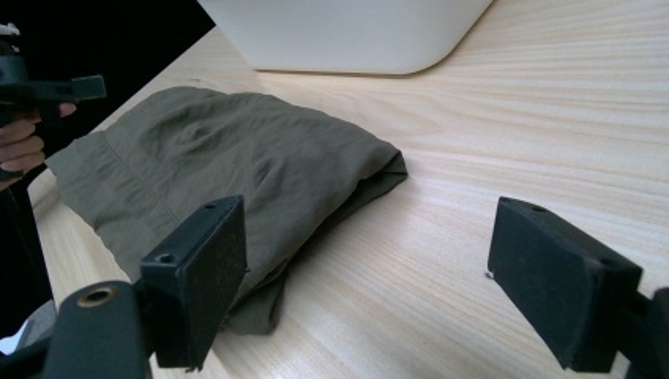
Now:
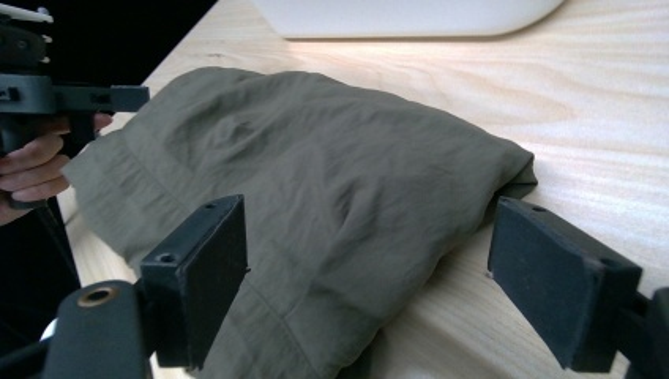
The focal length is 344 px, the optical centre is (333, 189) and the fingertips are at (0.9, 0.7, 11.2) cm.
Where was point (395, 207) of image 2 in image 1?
[294, 176]
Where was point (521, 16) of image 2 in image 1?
[423, 60]
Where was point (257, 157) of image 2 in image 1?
[212, 151]
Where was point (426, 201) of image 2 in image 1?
[316, 173]
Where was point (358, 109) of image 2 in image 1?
[287, 117]
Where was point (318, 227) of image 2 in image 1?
[242, 192]
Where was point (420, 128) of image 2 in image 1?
[327, 131]
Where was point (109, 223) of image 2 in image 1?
[84, 199]
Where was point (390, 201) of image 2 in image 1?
[291, 172]
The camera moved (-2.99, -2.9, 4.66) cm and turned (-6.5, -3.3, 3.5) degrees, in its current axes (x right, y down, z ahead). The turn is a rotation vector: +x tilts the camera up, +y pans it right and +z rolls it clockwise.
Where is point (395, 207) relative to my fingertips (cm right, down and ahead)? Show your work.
Match in image 1: (294, 176)
Lens distortion: small
With the camera's turn undone = (294, 176) rotated by (6.5, 3.3, -3.5) degrees = (312, 139)
Disparity in x = 312 - 395 = -83 px
Pixels from centre = 312 - 333 = -21 px
Depth = (focal length * move right - pixels from centre * move ahead) / disparity = (344 * (-2.99) - (-21) * 4.66) / (-83) = (-1028.56 - (-97.86)) / (-83) = -930.7 / (-83) = 11.2 cm
Right of the camera = (x - centre x) * depth / focal length = (395 - 333) * 11.2 / 344 = 2.0 cm
Down from the camera = (y - centre y) * depth / focal length = (207 - 189) * 11.2 / 344 = 0.6 cm
From the fingertips = (right, down, depth) - fingertips = (2.0, 0.6, 11.2) - (0.9, 0.7, 11.2) = (1.1, -0.1, 0.0) cm
Would the fingertips close on that exact spot? yes
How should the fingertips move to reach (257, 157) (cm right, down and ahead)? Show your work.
Match in image 1: (212, 151)
Lens distortion: small
With the camera's turn undone = (212, 151) rotated by (6.5, 3.3, -3.5) degrees = (229, 119)
Disparity in y = 119 - 157 = -38 px
Pixels from centre = 119 - 189 = -70 px
Depth = (focal length * move down - pixels from centre * move ahead) / disparity = (344 * (-2.9) - (-70) * 4.66) / (-38) = (-997.6 - (-326.2)) / (-38) = -671.4 / (-38) = 17.7 cm
Right of the camera = (x - centre x) * depth / focal length = (257 - 333) * 17.7 / 344 = -3.9 cm
Down from the camera = (y - centre y) * depth / focal length = (157 - 189) * 17.7 / 344 = -1.6 cm
From the fingertips = (right, down, depth) - fingertips = (-3.9, -1.6, 17.7) - (0.9, 0.7, 11.2) = (-4.8, -2.3, 6.5) cm
Would the fingertips close on that exact spot? no
